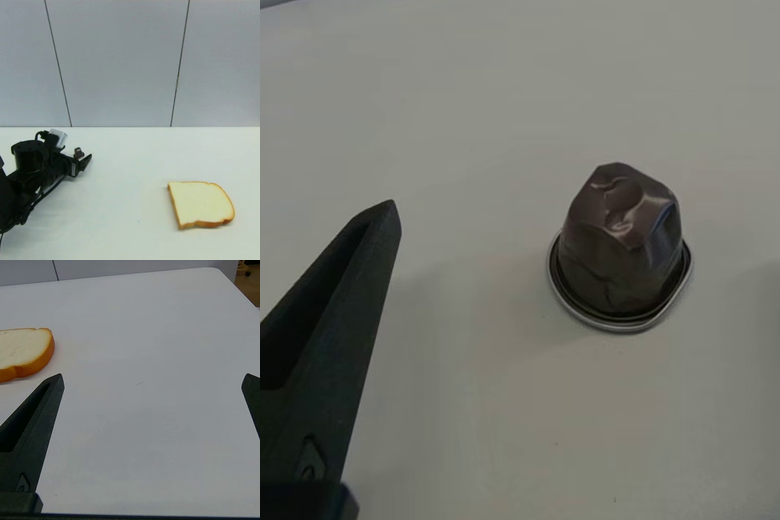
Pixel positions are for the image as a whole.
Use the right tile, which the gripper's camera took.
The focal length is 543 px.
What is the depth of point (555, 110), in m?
0.18
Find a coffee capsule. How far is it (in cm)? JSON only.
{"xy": [621, 255], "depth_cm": 11.9}
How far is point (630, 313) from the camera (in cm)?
13.2
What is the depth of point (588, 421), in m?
0.12
